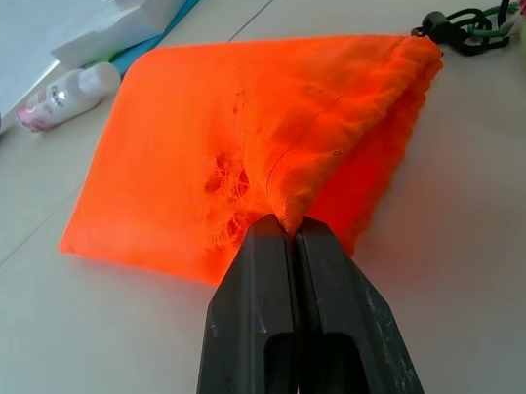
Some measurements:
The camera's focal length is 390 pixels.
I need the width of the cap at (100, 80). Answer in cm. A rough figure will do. I'd say 3 centimetres.
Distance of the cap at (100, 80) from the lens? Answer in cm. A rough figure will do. Close to 35 centimetres.
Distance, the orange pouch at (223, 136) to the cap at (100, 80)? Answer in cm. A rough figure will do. Around 26 centimetres.
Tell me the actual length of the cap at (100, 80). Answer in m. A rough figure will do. About 0.04 metres.
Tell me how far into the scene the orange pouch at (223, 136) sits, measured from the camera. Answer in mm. Depth: 144 millimetres.
